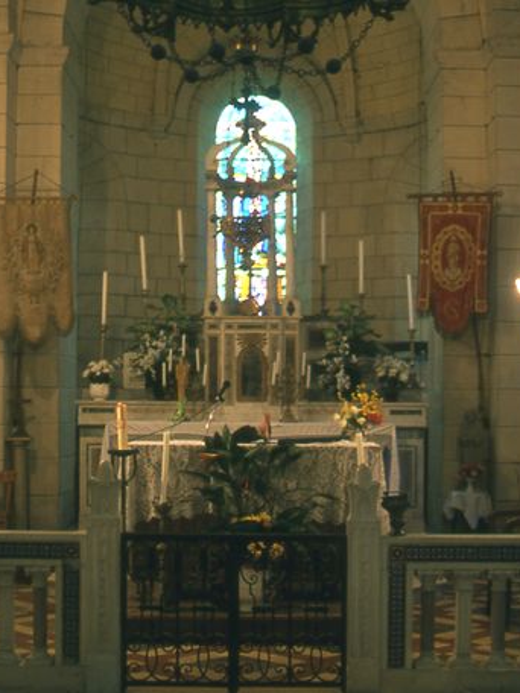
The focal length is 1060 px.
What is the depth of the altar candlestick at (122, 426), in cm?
723.4
